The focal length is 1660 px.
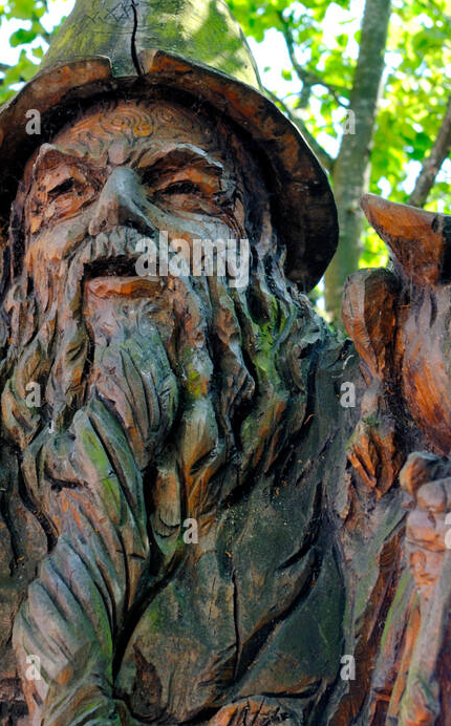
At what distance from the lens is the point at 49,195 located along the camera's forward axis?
4.22m

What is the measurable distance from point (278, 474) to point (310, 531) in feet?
0.57

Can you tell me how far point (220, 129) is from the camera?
4.37 meters

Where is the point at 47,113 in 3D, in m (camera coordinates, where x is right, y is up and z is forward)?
(-0.47, 0.66, 4.36)

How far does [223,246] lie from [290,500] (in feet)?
2.26

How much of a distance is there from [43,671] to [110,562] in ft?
0.95

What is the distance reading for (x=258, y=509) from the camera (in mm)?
3738

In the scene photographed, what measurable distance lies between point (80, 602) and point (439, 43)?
21.6 feet

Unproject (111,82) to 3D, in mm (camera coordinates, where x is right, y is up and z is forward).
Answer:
(-294, 726, 4270)

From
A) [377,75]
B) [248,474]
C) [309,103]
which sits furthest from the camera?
[309,103]

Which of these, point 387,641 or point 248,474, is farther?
point 248,474

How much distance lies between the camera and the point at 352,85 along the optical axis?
811 cm

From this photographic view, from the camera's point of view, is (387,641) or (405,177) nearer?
(387,641)

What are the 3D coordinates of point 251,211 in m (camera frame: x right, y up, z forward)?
(0.07, 0.40, 4.35)

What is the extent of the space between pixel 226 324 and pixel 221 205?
0.42m

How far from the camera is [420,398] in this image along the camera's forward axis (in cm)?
348

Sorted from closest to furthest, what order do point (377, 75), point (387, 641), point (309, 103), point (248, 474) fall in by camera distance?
point (387, 641), point (248, 474), point (377, 75), point (309, 103)

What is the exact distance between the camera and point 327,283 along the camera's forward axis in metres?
7.80

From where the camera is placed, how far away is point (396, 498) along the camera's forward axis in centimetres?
356

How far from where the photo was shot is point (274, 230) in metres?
4.47

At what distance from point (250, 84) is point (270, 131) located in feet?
0.46

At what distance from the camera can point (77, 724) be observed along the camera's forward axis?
3.21 meters

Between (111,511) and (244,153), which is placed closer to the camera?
(111,511)
